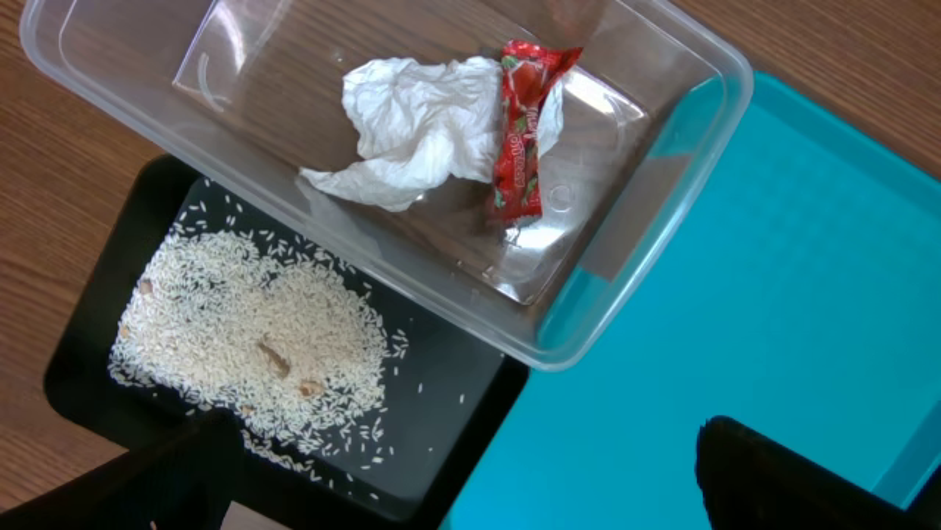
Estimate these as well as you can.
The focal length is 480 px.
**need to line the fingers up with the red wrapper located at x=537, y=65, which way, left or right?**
Right for the red wrapper located at x=537, y=65.

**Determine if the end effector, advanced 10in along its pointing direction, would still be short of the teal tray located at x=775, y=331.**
Nope

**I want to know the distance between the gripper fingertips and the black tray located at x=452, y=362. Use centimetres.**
The fingertips are 25cm from the black tray located at x=452, y=362.

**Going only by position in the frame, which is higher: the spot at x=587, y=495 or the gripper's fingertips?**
The gripper's fingertips are higher in the frame.

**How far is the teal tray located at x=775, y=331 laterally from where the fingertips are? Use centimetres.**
Best guess: 22cm right.

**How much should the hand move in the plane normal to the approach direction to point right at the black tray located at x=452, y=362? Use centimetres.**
To center the black tray located at x=452, y=362 on the tool axis, the gripper moves 1cm left and 14cm down.

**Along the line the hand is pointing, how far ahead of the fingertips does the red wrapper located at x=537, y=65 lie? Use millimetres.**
Still 256mm.

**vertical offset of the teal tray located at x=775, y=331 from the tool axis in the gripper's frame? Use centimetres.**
The TCP, moving up or down in the end effector's frame to center on the teal tray located at x=775, y=331, needs to go 12cm down.

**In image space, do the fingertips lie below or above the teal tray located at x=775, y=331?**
The fingertips appear below the teal tray located at x=775, y=331 in the photo.

